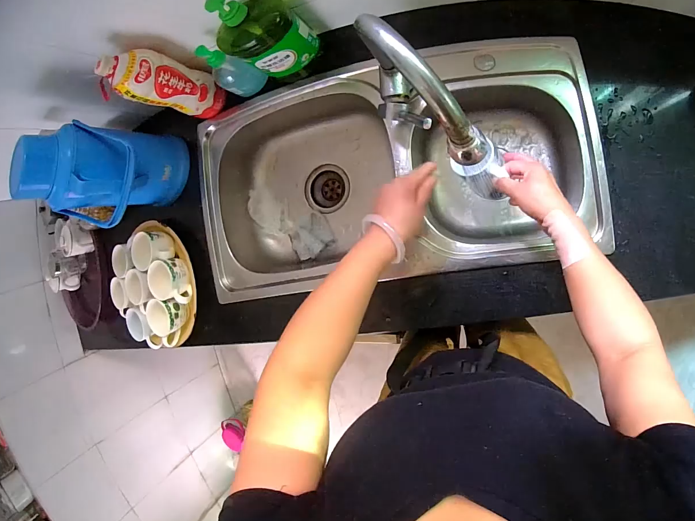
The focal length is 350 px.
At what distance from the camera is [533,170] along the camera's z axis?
0.382 m

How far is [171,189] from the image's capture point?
701 mm

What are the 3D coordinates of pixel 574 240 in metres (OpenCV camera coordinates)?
(0.253, -0.028, 0.337)

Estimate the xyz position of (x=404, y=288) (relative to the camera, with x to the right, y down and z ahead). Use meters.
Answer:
(0.092, 0.046, 0.568)

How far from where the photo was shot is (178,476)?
1.256 meters

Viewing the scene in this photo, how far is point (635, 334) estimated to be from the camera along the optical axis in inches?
10.43

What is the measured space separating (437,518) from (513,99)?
0.674m

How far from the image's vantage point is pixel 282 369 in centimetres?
34.3

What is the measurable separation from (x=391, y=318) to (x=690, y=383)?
153.7 centimetres

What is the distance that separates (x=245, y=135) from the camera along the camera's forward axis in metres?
0.747

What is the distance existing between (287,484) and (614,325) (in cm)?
35.0

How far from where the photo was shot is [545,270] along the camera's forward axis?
49.6cm

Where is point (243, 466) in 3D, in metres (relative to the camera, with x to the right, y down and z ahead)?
(-0.097, 0.166, 0.249)

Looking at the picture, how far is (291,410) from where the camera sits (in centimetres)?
30.6

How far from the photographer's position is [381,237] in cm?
41.9

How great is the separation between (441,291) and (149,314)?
2.089 feet
